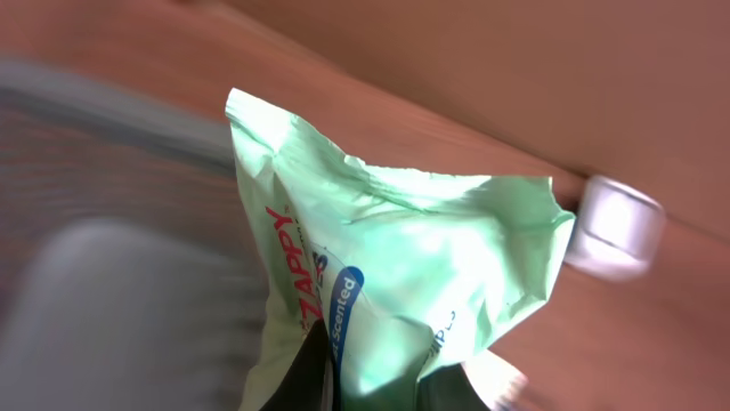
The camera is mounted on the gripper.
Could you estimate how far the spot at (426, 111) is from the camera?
Roughly 61.1 centimeters.

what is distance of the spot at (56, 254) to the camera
Roughly 40.1 centimeters.

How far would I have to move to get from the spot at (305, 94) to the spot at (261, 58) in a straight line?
Roughly 8.6 centimeters.

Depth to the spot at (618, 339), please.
Roughly 57.6 centimeters.

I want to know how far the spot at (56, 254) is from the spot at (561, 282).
Roughly 67.5 centimeters.

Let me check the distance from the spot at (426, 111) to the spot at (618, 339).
Roughly 47.4 centimeters.

